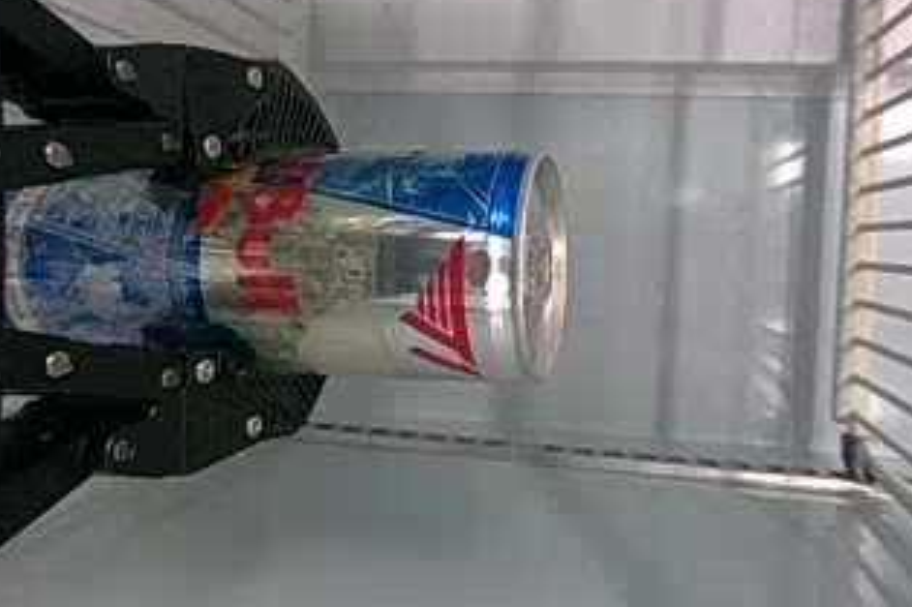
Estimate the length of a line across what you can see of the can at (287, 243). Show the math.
True span ≈ 4.7 cm
Opposite edges: (287, 164), (287, 370)
Apparent span = 370 − 164 = 206 px
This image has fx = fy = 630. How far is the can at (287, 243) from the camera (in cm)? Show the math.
Depth = focal length × true span / apparent span = 630 × 4.7 / 206 = 14.4 cm
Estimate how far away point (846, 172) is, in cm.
28.7
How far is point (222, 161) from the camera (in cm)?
14.0
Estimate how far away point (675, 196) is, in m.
0.32
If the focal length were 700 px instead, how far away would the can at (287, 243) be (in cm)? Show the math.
Depth = focal length × true span / apparent span = 700 × 4.7 / 206 = 16.0 cm
